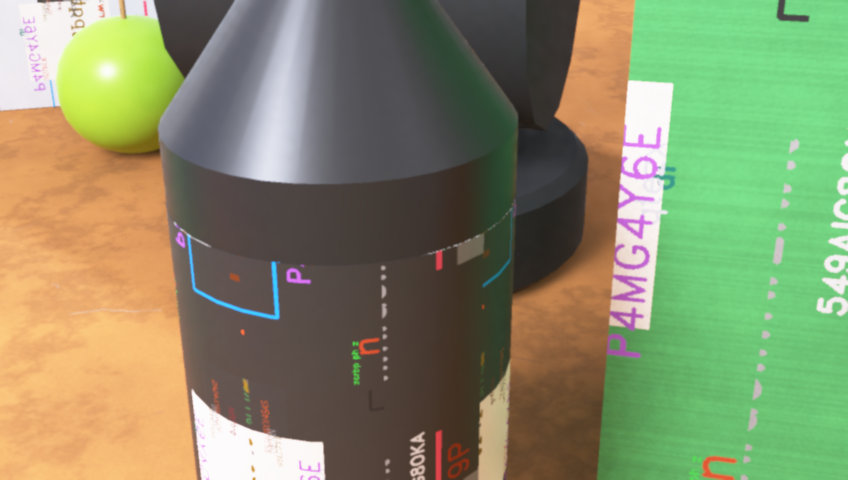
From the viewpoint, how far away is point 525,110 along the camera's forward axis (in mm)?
342

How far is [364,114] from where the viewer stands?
0.607 ft

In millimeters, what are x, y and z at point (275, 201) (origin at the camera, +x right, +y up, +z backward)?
(-25, 6, -185)

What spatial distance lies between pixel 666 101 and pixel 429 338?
69 millimetres

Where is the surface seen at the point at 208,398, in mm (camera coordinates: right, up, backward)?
(-42, -31, -214)

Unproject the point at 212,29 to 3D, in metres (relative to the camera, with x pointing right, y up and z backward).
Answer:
(-0.066, 0.066, -0.347)

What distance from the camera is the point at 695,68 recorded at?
21.8cm

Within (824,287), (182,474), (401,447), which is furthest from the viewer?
(182,474)

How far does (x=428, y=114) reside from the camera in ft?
0.621

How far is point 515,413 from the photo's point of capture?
1.006ft

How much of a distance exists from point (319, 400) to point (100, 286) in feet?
0.647

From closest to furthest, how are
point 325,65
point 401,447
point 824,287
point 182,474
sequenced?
point 325,65, point 401,447, point 824,287, point 182,474

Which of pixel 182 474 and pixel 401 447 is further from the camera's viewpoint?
pixel 182 474

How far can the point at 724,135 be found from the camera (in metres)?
0.222

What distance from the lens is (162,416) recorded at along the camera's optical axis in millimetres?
306

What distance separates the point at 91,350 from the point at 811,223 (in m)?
0.215

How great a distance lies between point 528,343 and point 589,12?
1.381 feet

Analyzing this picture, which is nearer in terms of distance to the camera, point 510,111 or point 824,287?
point 510,111

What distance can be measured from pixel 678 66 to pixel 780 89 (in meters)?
0.020

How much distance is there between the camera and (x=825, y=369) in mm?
239

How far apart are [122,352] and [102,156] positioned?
17.2cm

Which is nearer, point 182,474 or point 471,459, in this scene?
point 471,459

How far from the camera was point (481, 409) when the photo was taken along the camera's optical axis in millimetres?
218
